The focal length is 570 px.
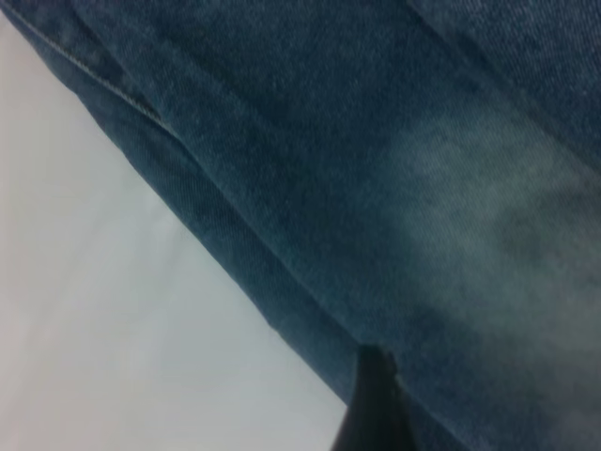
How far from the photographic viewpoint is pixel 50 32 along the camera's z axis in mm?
231

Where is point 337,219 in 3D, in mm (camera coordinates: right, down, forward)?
(15, -4, 197)

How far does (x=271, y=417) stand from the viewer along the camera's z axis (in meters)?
0.209

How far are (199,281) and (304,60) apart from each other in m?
0.091

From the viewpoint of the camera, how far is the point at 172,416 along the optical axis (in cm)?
22.1

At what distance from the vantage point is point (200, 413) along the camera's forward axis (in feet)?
0.714

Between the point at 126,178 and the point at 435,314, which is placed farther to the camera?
the point at 126,178

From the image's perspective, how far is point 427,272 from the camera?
0.617 ft

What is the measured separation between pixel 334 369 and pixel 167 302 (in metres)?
0.072

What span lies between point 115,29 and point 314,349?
14.0 cm

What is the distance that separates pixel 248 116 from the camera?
0.666ft

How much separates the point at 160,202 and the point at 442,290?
11.4 cm

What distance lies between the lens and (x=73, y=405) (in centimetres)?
23.6

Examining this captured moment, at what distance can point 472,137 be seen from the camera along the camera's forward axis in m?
0.185

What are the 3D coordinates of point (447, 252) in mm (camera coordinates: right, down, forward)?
(50, 7, 187)
